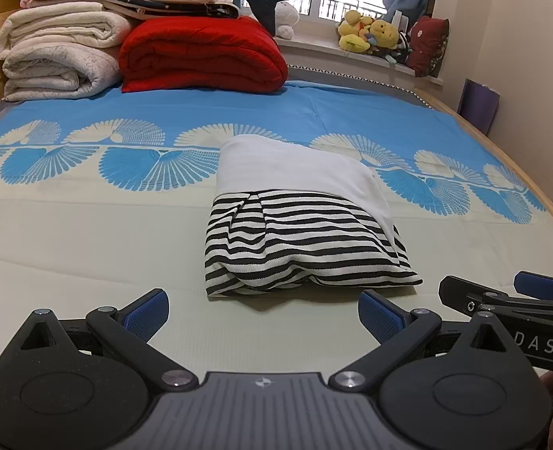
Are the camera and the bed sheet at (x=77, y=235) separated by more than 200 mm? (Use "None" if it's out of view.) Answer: yep
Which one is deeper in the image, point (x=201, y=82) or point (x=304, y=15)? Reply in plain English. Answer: Farther: point (x=304, y=15)
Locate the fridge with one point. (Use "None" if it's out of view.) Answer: None
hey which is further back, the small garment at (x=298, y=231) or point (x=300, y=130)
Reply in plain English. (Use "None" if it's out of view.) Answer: Point (x=300, y=130).
